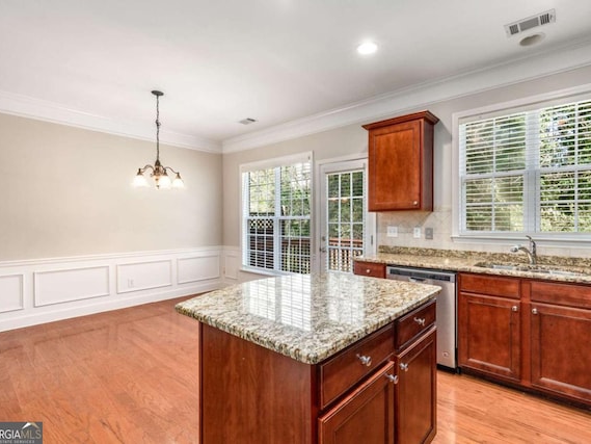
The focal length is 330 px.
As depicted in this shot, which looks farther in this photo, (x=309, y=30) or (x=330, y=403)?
(x=309, y=30)

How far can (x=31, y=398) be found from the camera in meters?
2.43

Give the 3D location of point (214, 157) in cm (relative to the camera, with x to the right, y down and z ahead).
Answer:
(-144, -115, 588)

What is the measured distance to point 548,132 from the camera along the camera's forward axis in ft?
8.95

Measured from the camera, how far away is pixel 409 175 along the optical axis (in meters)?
3.20

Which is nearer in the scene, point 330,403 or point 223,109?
point 330,403

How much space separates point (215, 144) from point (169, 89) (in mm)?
2253

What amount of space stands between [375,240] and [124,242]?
356 centimetres

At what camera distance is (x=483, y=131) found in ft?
10.1

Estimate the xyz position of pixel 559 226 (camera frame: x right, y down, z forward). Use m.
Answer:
(2.24, 0.04, 2.67)

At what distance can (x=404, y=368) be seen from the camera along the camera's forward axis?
1.44 meters

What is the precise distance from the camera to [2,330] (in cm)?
385

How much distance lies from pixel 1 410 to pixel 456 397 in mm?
3179

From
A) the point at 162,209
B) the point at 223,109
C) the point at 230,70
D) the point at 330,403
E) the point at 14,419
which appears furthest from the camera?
the point at 162,209

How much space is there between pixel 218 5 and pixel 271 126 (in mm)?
2702

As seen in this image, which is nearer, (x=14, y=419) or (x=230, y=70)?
(x=14, y=419)

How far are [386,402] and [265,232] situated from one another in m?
4.08

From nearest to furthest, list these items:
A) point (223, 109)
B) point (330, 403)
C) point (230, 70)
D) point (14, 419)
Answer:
1. point (330, 403)
2. point (14, 419)
3. point (230, 70)
4. point (223, 109)

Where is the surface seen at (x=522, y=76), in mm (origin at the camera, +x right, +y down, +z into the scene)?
(2030, -1296, 2820)

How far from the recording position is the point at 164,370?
113 inches

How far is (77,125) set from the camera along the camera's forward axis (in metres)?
4.34

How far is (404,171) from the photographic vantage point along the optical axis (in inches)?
128

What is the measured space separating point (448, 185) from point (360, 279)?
5.89 ft
